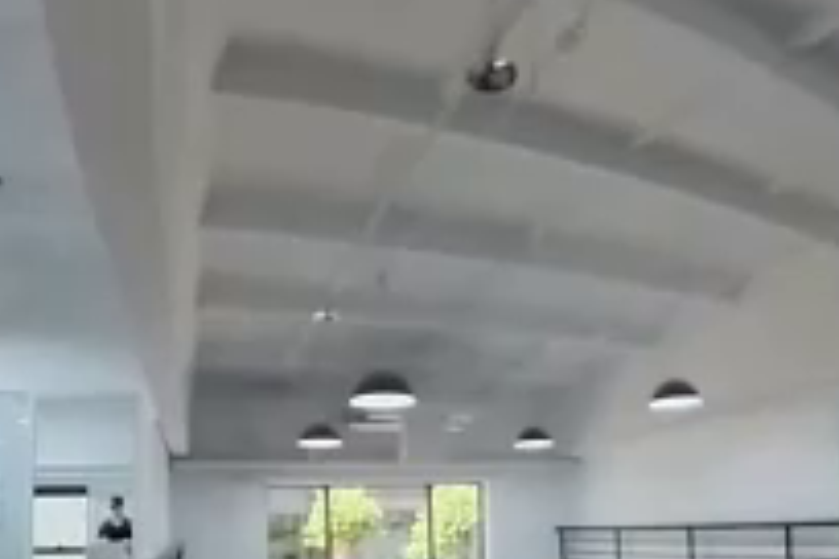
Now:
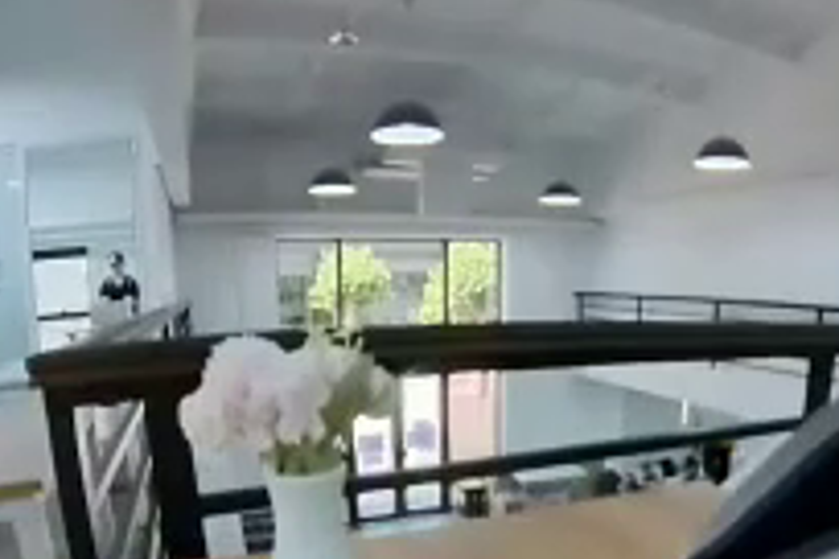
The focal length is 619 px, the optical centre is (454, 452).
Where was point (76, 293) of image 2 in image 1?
[74, 529]
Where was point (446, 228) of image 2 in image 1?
[428, 473]
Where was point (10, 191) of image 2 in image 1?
[19, 428]
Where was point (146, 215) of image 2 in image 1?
[144, 463]
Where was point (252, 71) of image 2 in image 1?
[247, 337]
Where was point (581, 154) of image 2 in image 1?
[552, 398]
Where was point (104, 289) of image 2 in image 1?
[102, 530]
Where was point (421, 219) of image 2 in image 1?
[404, 466]
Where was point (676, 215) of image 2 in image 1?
[643, 451]
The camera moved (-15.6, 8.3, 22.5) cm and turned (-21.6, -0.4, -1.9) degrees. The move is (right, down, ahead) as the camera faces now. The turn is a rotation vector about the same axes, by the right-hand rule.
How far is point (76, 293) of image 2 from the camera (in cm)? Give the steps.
Match in image 1: (74, 529)
Lens distortion: too large to triangulate
Depth ≈ 632.3 cm
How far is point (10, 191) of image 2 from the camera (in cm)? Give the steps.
Match in image 1: (19, 428)
Lens distortion: too large to triangulate
Depth ≈ 402.2 cm
